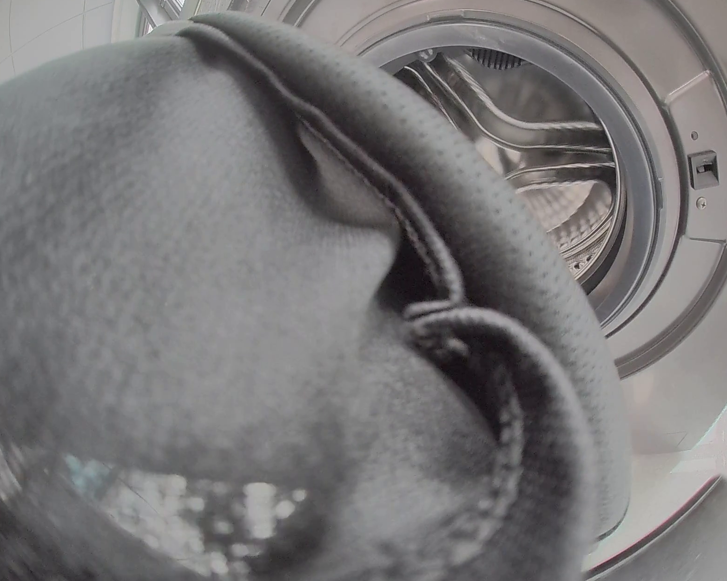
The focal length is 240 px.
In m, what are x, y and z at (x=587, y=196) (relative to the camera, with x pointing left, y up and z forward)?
(-0.391, 0.166, 0.304)

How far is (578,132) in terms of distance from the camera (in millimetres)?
250

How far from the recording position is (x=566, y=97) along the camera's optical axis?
22.9cm

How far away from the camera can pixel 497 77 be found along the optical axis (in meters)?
0.27

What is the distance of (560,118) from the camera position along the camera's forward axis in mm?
253

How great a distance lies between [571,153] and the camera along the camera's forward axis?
277 mm

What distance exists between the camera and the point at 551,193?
0.34 meters

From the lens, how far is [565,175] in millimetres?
304

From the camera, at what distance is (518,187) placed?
0.36m

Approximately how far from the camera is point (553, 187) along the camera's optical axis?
0.33 meters

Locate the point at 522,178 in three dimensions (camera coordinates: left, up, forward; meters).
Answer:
(-0.276, 0.197, 0.346)

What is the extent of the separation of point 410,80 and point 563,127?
0.28 metres

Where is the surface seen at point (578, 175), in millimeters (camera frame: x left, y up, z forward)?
(-361, 197, 293)
